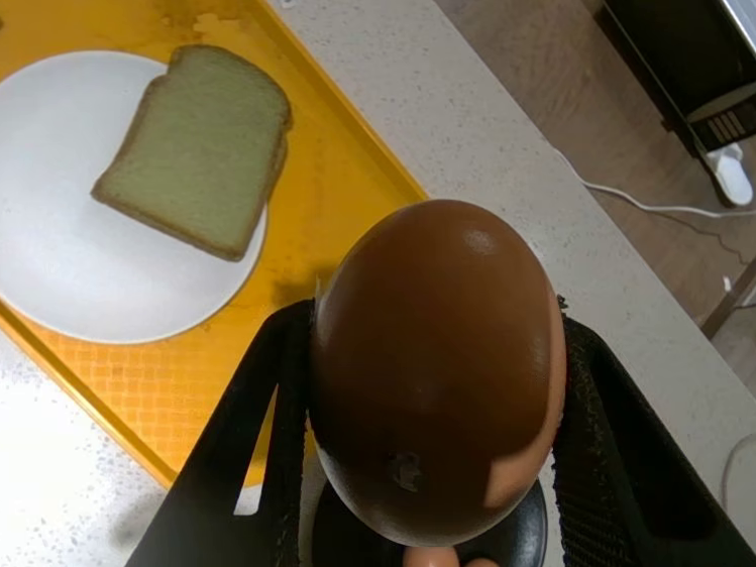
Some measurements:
- Which vertical edge of the picture, left or right, is nearest to the plate at pixel (x=41, y=231)?
- left
- Should the camera pan right to bring the tray at pixel (x=163, y=385) to the centre of the shot?
- no
